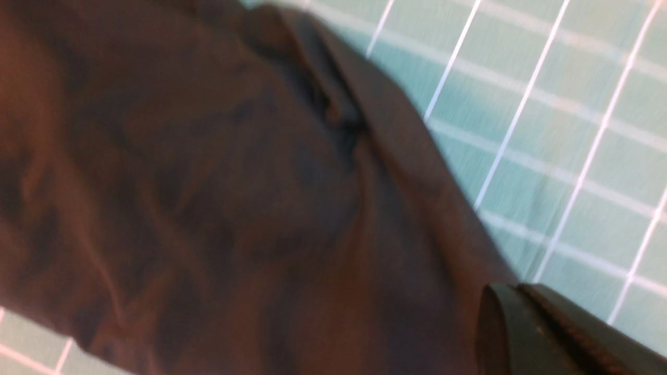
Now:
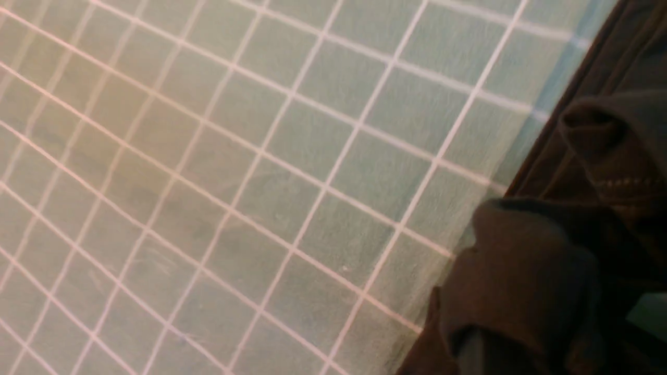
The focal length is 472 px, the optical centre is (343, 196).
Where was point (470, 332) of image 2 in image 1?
on the gripper
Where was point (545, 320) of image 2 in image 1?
on the gripper
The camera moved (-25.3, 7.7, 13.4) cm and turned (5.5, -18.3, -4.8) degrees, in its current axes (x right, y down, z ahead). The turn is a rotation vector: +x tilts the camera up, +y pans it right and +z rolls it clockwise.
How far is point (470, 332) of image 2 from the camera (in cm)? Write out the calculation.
Same point in image 1: it moves with the camera, so can't triangulate
Estimated depth ≈ 8.9 cm
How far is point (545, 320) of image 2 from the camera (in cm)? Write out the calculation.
Same point in image 1: it moves with the camera, so can't triangulate
Estimated depth ≈ 9.6 cm
